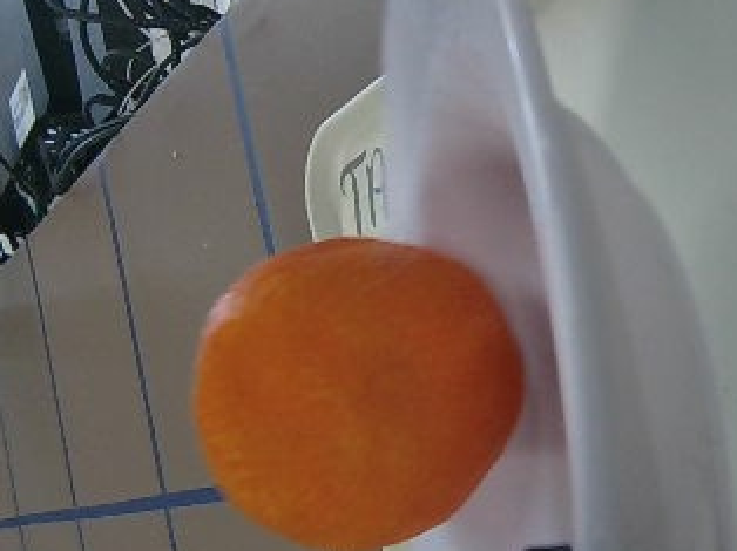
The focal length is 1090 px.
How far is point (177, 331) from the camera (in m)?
0.662
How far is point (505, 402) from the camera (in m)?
0.223
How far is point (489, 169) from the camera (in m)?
0.219
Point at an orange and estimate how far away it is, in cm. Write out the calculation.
Pixel: (357, 371)
Edges: (193, 395), (522, 395)
Apparent span = 522 − 193 = 329 px
Actual span ≈ 6.5 cm
Depth = focal length × actual span / apparent span = 1090 × 6.5 / 329 = 21.5 cm
